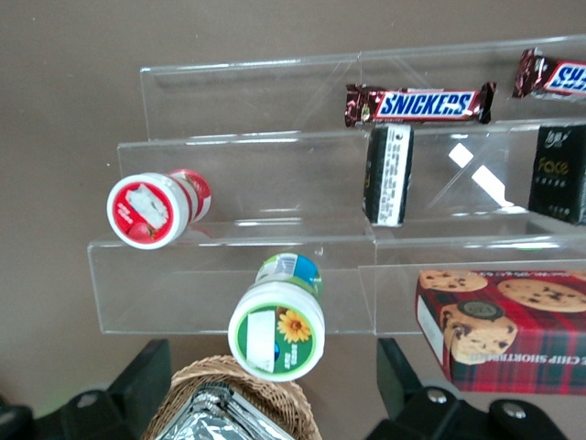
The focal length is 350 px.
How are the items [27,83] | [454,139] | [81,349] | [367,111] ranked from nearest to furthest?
[367,111], [454,139], [27,83], [81,349]

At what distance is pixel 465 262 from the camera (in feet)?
0.871

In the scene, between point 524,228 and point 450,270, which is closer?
point 450,270

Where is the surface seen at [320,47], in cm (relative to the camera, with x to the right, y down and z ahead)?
(2.5, -18.8, 38.1)

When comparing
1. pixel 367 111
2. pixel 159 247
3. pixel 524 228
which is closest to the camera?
pixel 159 247

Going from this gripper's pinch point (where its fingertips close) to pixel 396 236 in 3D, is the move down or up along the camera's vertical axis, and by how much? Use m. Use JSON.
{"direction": "up", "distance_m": 0.041}

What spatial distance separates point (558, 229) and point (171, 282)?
313mm

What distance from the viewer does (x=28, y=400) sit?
0.497 metres

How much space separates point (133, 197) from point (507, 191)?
359 mm

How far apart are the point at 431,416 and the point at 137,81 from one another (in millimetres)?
434

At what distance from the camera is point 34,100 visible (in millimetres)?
413

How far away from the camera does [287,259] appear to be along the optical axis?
257 millimetres

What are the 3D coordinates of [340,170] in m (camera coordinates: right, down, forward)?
(0.049, -0.057, 0.404)

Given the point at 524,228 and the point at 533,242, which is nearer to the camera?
the point at 533,242

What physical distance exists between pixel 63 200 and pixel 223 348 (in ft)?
0.903

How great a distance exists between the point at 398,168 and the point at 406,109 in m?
0.110

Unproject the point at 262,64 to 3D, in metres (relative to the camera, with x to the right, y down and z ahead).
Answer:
(-0.039, -0.172, 0.388)

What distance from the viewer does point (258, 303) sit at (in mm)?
193

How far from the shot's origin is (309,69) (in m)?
0.386

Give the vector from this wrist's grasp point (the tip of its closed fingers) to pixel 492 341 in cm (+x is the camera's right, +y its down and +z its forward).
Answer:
(11.4, 1.2, 3.3)

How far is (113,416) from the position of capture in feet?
0.291

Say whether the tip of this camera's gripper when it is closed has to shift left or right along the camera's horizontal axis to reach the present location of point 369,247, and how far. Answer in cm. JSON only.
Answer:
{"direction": "right", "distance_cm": 6.5}

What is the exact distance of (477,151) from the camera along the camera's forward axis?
0.371 metres

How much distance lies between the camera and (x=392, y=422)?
8.0cm

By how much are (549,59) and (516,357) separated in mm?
289

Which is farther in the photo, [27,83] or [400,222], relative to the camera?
[27,83]

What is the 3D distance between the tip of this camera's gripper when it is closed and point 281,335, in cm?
4.1
